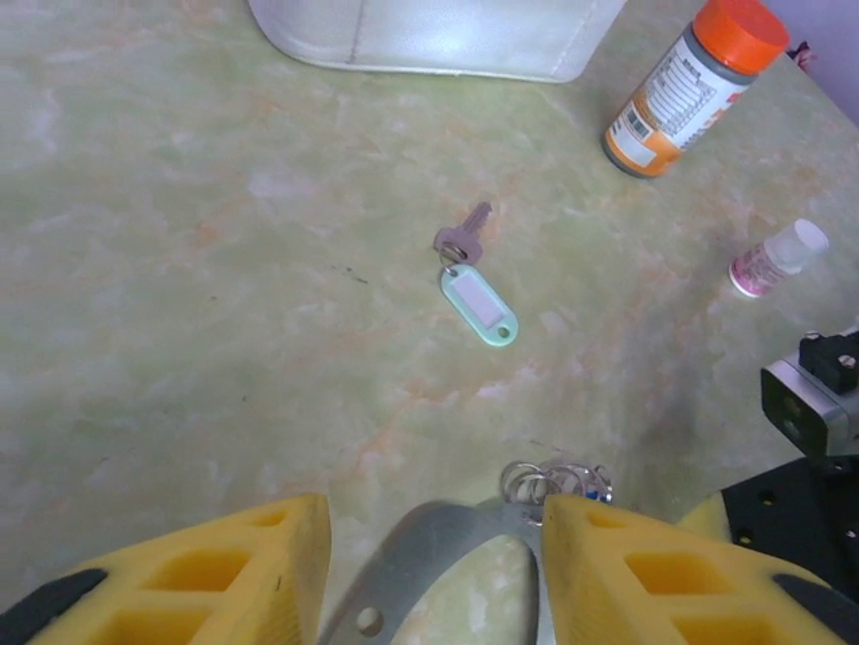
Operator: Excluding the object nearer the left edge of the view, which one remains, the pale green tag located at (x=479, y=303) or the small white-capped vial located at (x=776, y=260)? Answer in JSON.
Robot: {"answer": "the small white-capped vial"}
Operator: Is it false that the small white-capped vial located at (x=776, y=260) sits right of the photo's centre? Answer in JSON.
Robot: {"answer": "no"}
